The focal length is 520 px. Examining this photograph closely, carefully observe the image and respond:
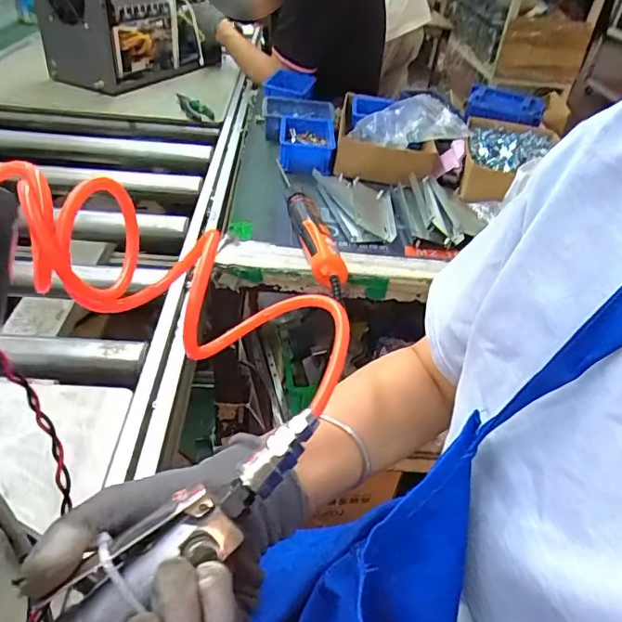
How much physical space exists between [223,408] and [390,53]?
1518 mm

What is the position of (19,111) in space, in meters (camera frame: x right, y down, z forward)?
(-0.660, -0.452, 1.186)

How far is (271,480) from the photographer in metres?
0.277

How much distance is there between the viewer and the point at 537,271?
23.2cm

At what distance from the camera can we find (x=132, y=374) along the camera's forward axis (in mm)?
607

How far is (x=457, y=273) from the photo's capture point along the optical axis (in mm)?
363

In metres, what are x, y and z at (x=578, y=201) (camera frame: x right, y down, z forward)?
(0.113, -0.046, 0.220)

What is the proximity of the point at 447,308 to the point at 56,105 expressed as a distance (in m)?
1.158

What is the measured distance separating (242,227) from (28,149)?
2.240ft

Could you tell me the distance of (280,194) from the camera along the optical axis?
85.3 cm

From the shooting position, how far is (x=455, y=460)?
0.752 feet

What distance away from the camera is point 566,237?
22.3 cm

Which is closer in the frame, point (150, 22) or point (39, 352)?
point (39, 352)

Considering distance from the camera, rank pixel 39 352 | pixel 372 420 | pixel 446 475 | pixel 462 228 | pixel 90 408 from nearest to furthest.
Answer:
pixel 446 475
pixel 372 420
pixel 90 408
pixel 39 352
pixel 462 228

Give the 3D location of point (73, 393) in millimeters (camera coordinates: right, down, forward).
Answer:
(-237, 82, 523)

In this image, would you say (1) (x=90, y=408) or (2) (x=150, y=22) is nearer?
(1) (x=90, y=408)

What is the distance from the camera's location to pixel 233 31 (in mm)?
1522

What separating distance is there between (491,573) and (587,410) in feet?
0.303

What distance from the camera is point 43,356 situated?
58.7 centimetres

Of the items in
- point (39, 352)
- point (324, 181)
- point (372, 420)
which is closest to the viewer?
point (372, 420)

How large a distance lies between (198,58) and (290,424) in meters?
1.480

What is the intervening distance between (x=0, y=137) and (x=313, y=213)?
76.8cm

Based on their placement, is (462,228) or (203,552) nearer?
(203,552)
